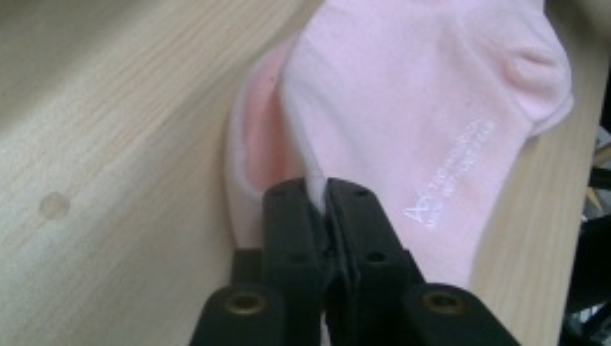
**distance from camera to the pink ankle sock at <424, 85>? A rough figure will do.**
7 in.

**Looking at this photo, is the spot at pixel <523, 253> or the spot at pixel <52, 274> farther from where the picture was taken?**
The spot at pixel <523, 253>.

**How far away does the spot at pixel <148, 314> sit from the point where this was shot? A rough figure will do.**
4 in.

